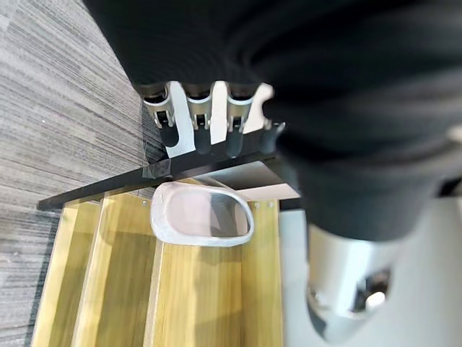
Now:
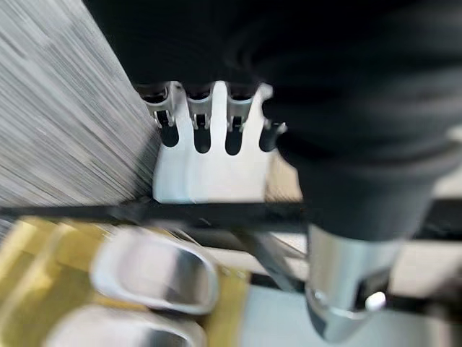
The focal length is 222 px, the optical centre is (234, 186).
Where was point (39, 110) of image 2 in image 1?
[31, 100]
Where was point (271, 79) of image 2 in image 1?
on the gripper
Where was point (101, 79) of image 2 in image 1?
[75, 50]
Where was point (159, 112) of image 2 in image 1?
on the gripper
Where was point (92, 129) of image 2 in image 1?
[87, 106]
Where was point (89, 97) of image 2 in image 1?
[72, 73]
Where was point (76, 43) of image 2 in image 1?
[37, 16]
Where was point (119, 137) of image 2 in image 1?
[114, 108]
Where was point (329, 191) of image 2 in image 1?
on the gripper
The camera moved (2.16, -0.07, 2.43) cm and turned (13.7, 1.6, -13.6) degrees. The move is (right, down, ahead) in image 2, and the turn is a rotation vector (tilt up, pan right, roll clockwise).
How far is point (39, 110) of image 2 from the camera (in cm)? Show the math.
Same point in image 1: (31, 100)
Lens distortion: small
Without the rotation = (31, 100) rotated by (-13.7, -1.6, 13.6) degrees = (56, 113)
Disparity in x = 56 - 39 = 17 px
Pixels from centre = 56 - 234 = -178 px
Depth = (focal length * move right - pixels from centre * move ahead) / disparity = (222 * 2.16 - (-178) * 2.43) / 17 = (479.52 - (-432.54)) / 17 = 912.06 / 17 = 53.7 cm
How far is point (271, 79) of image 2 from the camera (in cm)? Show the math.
Same point in image 1: it moves with the camera, so can't triangulate
Depth by eye: about 6.0 cm
